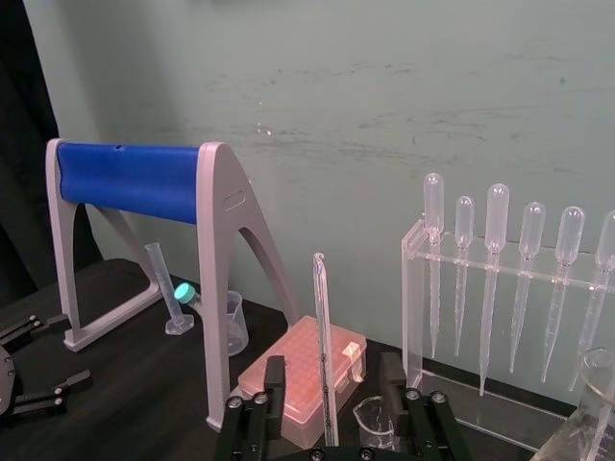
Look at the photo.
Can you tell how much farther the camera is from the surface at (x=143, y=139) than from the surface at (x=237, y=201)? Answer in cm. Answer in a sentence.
The gap is 67.9 centimeters.

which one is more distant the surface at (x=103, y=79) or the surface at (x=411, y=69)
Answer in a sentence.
The surface at (x=103, y=79), it's more distant.

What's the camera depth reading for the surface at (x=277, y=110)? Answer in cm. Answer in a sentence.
I'd say 73.1 centimeters.

